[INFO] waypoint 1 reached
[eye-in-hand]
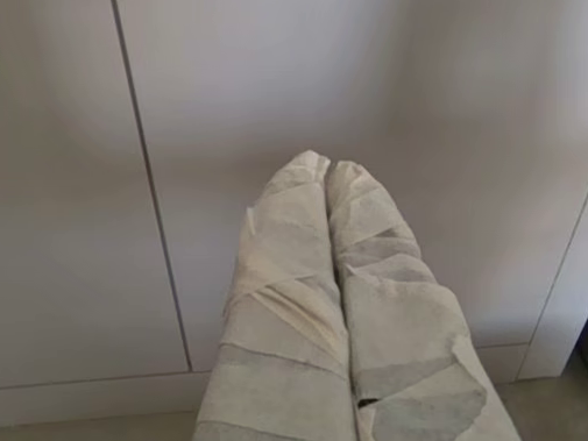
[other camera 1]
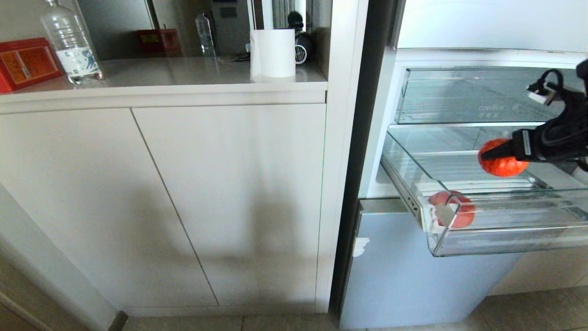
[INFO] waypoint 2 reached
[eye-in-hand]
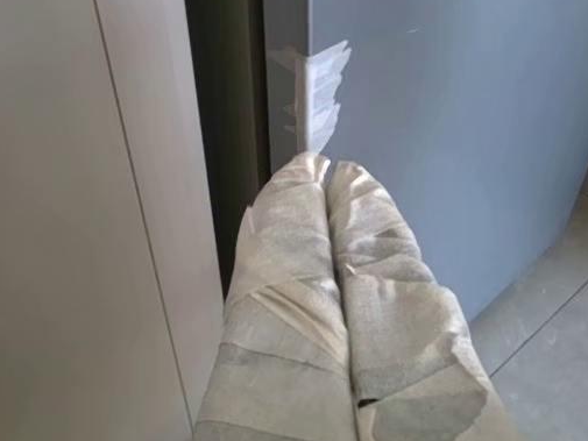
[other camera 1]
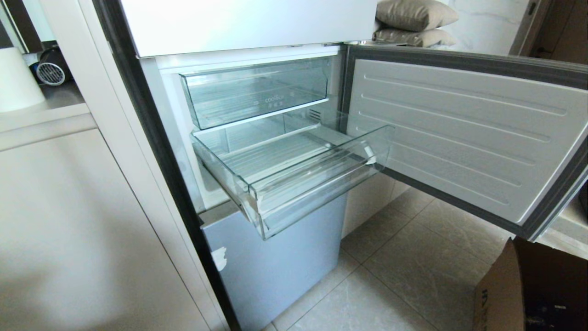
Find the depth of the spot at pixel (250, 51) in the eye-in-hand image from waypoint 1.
Estimated at 62.9 cm.

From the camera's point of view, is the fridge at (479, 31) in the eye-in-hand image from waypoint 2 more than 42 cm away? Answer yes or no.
yes

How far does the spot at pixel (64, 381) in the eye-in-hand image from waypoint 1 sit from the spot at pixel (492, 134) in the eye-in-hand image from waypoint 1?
My estimate is 60.5 cm.

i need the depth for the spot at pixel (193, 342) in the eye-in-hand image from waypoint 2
Somewhere near 74.9 cm.

